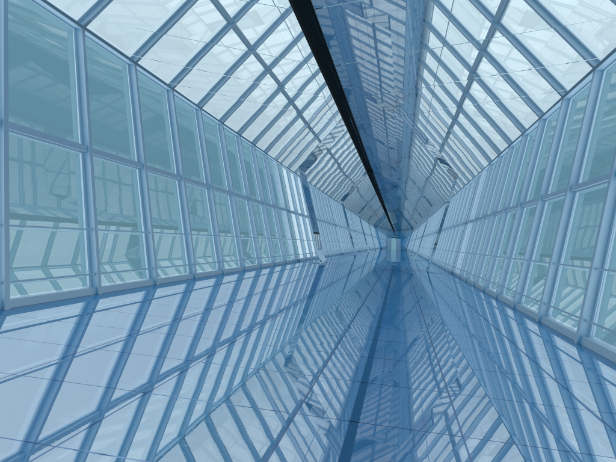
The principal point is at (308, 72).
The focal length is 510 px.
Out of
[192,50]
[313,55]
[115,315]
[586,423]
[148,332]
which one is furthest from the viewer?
[192,50]

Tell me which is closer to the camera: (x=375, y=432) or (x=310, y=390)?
(x=375, y=432)

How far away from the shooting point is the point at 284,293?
980 centimetres

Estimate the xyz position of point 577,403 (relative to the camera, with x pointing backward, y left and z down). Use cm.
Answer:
(-387, -205, 252)

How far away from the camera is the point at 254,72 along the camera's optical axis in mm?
9231

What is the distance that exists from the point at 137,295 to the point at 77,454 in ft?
19.9

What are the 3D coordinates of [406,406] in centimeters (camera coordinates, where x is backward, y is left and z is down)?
(-351, -68, 230)

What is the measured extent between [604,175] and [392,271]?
15148mm

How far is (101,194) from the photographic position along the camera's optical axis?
36181 mm

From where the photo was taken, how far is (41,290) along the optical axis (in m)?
36.3

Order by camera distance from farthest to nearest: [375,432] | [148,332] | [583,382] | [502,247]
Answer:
[502,247], [148,332], [583,382], [375,432]

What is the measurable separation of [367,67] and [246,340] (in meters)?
4.24

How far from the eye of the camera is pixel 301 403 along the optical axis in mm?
3403

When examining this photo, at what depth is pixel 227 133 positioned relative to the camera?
36.3 meters

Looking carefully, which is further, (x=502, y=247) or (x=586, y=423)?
(x=502, y=247)

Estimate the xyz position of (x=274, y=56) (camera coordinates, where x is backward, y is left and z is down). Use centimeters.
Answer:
(-792, 53, -25)

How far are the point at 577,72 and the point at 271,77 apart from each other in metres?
5.83

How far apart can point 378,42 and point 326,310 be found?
169 inches

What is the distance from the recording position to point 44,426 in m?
2.72

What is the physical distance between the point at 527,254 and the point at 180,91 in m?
8.92

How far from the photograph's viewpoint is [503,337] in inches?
263

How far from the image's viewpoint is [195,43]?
27.6 feet

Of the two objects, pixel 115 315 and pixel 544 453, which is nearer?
pixel 544 453
